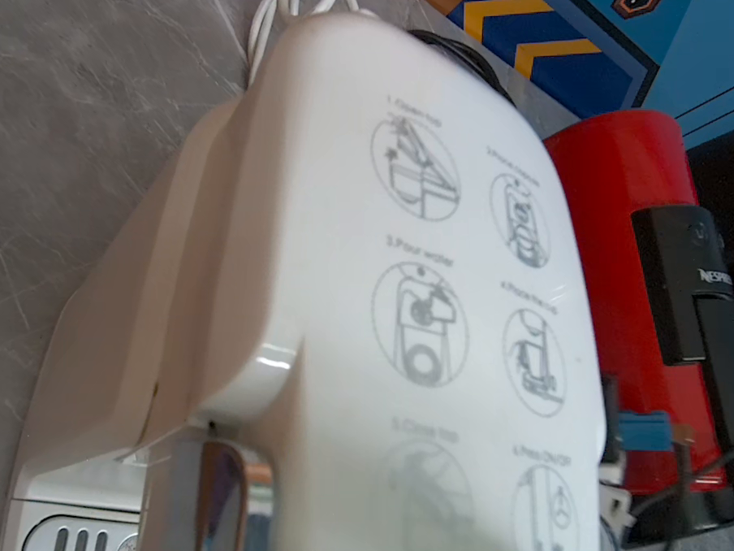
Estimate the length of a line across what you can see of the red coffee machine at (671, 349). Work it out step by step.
Physical size ≈ 19.8 cm
Endpoints: (625, 111), (707, 530)
Size in pixels = √((707 − 625)² + (530 − 111)²) = 427 px
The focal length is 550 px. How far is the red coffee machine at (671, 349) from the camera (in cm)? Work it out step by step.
Depth = focal length × physical size / size in pixels = 550 × 19.8 / 427 = 25.5 cm
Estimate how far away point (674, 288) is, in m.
0.26
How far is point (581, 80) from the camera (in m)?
0.64
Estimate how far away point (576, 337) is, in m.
0.13
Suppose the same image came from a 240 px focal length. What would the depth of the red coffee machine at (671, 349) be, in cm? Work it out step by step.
Depth = focal length × physical size / size in pixels = 240 × 19.8 / 427 = 11.1 cm
